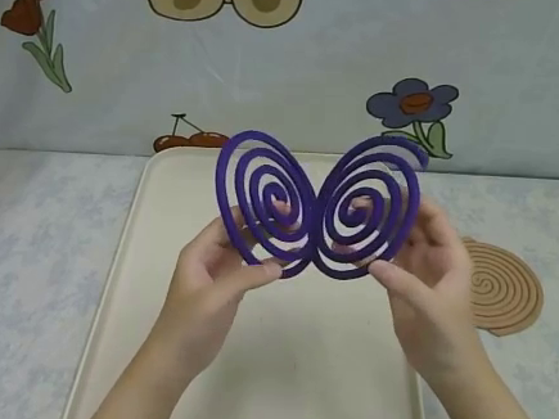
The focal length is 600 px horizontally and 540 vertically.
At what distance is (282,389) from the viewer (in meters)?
0.56

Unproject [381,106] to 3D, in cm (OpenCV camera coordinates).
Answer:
(11.5, -13.0, 67.9)

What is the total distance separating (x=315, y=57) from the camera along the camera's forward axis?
62.3 cm

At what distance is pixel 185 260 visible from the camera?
0.41 meters

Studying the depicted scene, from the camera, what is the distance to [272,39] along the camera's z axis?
61.2 cm

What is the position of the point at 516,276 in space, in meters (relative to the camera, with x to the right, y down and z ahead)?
(0.247, 0.076, 0.650)

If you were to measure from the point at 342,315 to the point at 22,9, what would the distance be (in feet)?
1.61

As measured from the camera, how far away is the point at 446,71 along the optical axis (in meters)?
0.63

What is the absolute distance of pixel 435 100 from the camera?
661 mm

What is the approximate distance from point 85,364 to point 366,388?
25.7 centimetres

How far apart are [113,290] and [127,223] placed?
9.6 cm

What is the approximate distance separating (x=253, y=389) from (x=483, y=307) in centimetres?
24.5

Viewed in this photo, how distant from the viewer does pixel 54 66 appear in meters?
0.64

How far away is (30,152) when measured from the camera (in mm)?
779

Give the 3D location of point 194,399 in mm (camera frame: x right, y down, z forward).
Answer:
(-76, 186, 554)

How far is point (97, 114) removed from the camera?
71.1cm
